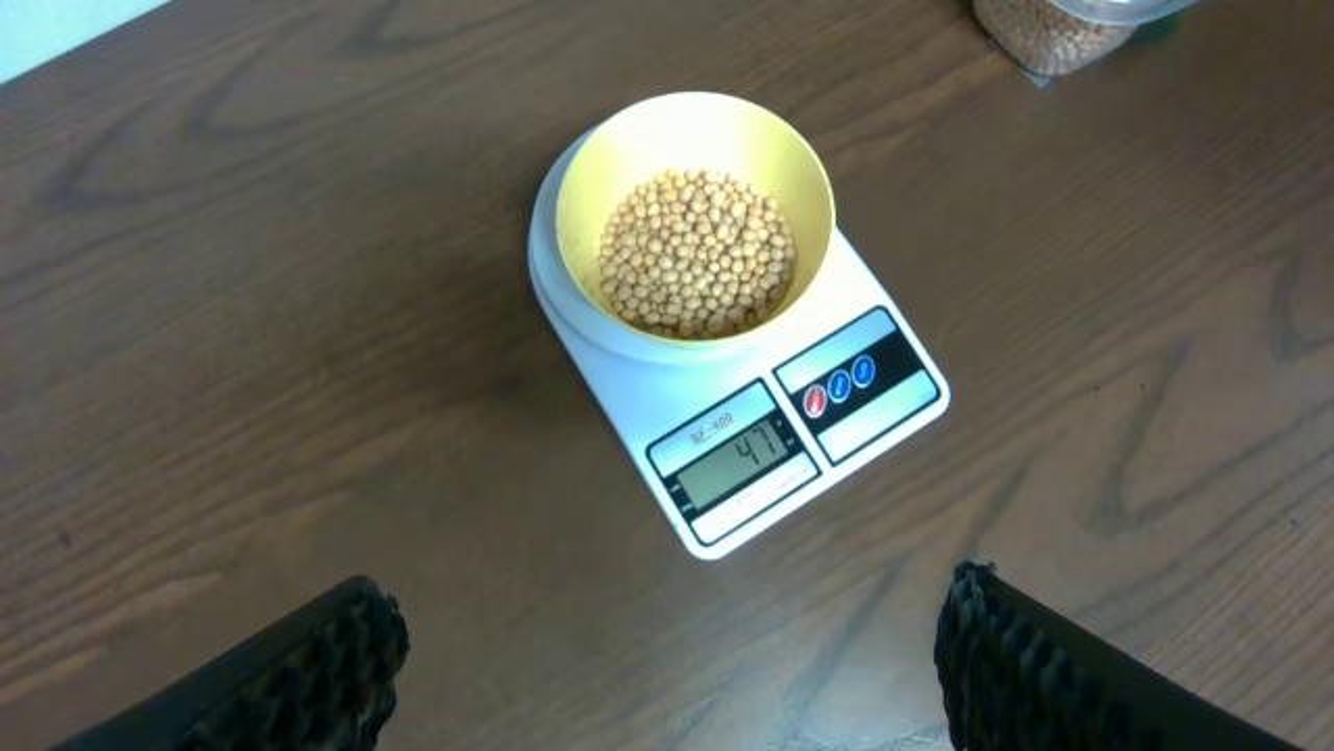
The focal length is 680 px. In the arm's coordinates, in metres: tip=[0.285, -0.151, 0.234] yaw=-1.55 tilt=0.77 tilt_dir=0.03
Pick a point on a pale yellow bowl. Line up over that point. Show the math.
Pale yellow bowl: at (595, 155)
Going straight down, the gripper lands at: (674, 605)
Error right in the image: about -0.036 m
Error up in the image: about 0.193 m
Image right, in the arm's axes = (cos(yaw), sin(yaw)) = (cos(-1.55), sin(-1.55)) = (0.021, -1.000)
Image up, in the arm's axes = (-sin(yaw), cos(yaw)) = (1.000, 0.021)
Move = error right * image right + error up * image up = -0.036 * (0.021, -1.000) + 0.193 * (1.000, 0.021) = (0.192, 0.040) m
Goal = tip + move = (0.285, -0.151) + (0.192, 0.040) = (0.477, -0.111) m
Distance to move = sqrt(0.192^2 + 0.040^2) = 0.196 m
Lined up already (within 0.02 m)? 0.196 >= 0.02, so no
